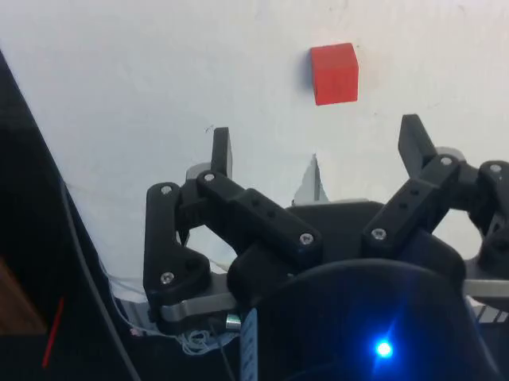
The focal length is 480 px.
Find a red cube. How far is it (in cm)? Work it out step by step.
Pixel: (334, 73)
Endpoints: (332, 44), (339, 103)
Apparent size = √((339 − 332)² + (103 − 44)²) = 59 px
Real size ≈ 6.9 cm
Distance from the camera = focal length × real size ÷ apparent size = 480 × 6.9 ÷ 59 = 56.1 cm
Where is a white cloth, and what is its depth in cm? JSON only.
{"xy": [160, 79], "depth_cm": 60.8}
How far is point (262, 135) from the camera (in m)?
0.672
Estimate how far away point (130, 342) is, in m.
1.086
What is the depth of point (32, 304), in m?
1.058
